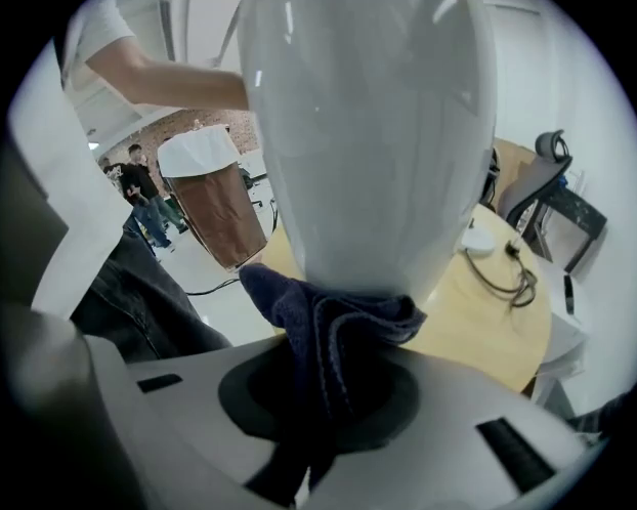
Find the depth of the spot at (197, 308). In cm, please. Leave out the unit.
102.3
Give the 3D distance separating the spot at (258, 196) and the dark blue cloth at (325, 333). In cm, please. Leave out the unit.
296.7
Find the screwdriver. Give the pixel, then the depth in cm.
Can't see any screwdriver.
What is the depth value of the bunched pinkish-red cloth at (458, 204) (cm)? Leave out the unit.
Bunched pinkish-red cloth not found.
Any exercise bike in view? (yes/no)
No.
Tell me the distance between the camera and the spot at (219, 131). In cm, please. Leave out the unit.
61.7
